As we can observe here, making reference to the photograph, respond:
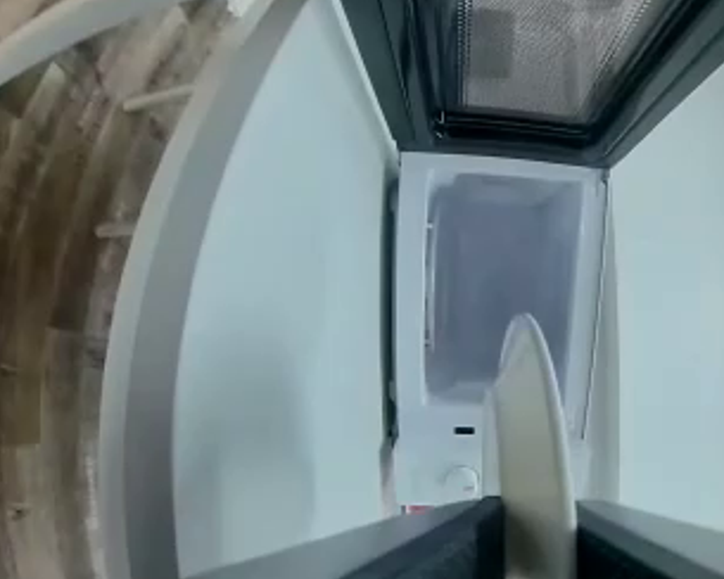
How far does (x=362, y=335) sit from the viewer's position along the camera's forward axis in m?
0.359

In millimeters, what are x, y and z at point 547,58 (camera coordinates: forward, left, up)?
(209, -114, 169)

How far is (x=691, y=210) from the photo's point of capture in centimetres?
117.6

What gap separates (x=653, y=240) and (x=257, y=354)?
1651 millimetres

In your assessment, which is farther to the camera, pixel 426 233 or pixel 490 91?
pixel 426 233

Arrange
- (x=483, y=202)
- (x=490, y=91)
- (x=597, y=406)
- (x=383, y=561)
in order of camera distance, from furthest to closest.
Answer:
(x=483, y=202), (x=597, y=406), (x=490, y=91), (x=383, y=561)

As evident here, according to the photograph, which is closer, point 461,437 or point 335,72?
point 335,72

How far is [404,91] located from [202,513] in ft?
0.975

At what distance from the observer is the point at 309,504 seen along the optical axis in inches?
9.15

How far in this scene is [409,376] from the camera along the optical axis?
0.418 metres

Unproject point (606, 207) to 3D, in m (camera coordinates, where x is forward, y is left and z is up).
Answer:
(0.334, -0.263, 0.101)

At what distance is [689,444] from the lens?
94.3cm

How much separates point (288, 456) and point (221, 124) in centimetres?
17.4

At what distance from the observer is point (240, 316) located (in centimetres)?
17.2

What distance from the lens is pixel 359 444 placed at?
34.4 centimetres

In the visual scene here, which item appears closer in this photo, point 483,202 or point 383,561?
point 383,561

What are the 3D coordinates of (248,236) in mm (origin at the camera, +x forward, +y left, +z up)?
(175, 52, 24)

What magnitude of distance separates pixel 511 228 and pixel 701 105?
6.317 ft

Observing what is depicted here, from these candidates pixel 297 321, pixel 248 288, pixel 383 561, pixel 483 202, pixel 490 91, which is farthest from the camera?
pixel 483 202

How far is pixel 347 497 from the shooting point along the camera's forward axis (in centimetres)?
30.5

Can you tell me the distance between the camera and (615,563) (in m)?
0.053

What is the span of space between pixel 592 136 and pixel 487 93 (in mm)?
111

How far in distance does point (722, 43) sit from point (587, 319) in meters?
0.309
